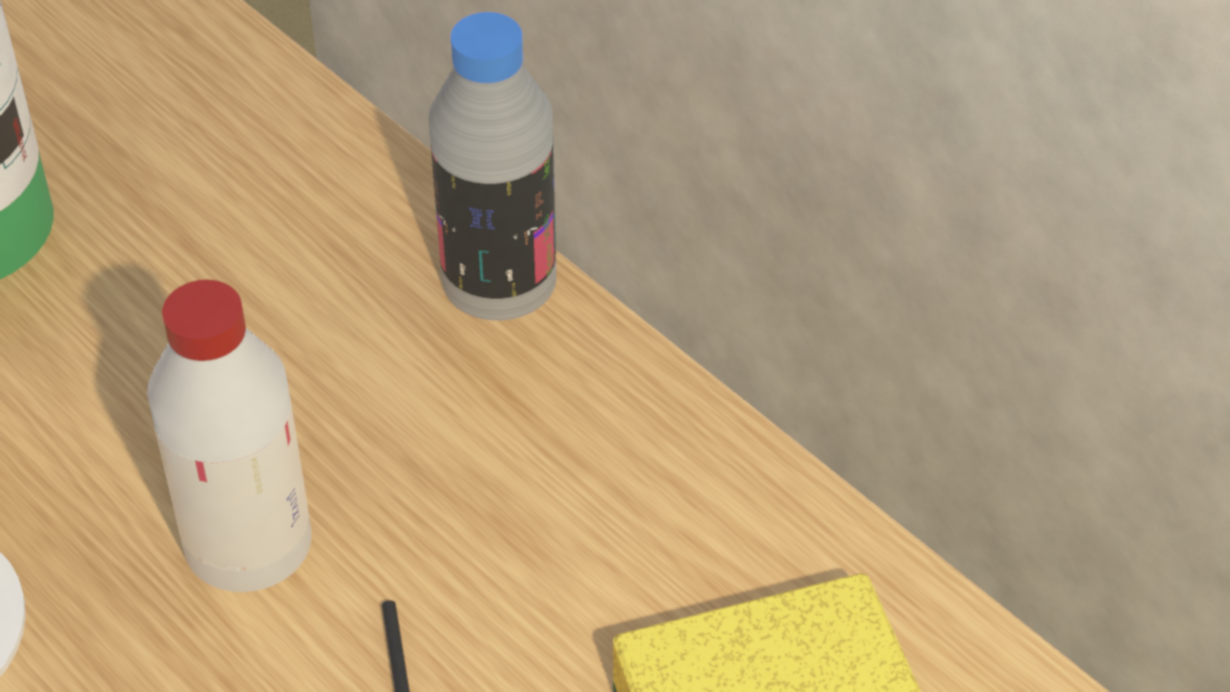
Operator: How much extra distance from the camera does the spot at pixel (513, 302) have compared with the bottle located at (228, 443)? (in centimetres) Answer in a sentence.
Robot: The front-to-back separation from the bottle located at (228, 443) back to the spot at pixel (513, 302) is 16.5 cm.
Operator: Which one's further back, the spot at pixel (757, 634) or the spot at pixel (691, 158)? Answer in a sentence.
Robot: In terms of distance to the camera, between the spot at pixel (757, 634) and the spot at pixel (691, 158) the larger belongs to the spot at pixel (691, 158).
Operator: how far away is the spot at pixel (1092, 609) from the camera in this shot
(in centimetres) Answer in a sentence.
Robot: Measured from the camera, the spot at pixel (1092, 609) is 145.7 cm away.
